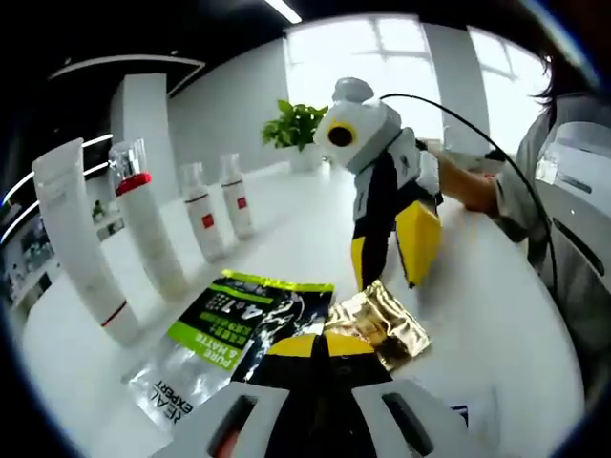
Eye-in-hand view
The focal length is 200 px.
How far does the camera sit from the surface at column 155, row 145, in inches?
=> Looks like 70.3 in.
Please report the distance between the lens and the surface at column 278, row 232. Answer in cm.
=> It's roughly 29.1 cm from the lens.
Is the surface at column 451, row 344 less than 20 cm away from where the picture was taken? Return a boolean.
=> true
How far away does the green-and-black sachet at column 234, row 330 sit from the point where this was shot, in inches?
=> 5.0 in, roughly.
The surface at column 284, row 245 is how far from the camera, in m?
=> Looks like 0.252 m.
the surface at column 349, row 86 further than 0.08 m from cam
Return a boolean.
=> true
